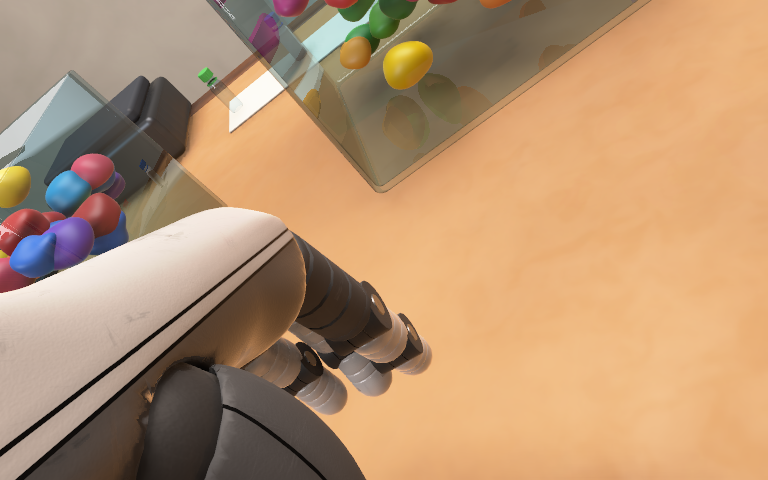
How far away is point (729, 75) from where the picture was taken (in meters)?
0.37

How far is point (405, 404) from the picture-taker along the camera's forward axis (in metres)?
0.36

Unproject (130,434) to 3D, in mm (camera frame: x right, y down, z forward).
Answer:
(-38, 29, 86)

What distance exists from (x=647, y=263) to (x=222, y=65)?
2526 millimetres

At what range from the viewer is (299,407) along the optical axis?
11.1 centimetres

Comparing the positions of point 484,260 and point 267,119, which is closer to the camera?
point 484,260

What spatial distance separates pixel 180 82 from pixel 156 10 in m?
0.31

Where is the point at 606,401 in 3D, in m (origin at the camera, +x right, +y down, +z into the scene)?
(0.111, 0.081, 0.289)

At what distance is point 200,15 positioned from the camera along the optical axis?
2.42m

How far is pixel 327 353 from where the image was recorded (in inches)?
10.71

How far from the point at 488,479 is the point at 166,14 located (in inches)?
99.88

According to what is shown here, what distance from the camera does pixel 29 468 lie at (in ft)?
0.24

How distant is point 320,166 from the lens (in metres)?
0.63

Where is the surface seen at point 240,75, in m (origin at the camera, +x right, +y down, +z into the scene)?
(-0.256, -0.293, 1.027)

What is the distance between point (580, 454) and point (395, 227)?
0.809 ft

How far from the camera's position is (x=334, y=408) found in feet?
0.92

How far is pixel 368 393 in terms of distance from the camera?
27.9cm

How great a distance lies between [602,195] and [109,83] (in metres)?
2.60

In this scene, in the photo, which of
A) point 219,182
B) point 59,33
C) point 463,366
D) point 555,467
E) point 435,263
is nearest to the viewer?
point 555,467

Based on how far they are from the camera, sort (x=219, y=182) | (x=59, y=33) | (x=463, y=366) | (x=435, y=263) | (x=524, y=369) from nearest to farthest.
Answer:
(x=524, y=369) → (x=463, y=366) → (x=435, y=263) → (x=219, y=182) → (x=59, y=33)

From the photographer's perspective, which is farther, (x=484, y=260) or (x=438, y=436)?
(x=484, y=260)

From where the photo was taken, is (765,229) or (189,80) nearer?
(765,229)

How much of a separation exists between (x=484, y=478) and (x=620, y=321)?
0.11 metres
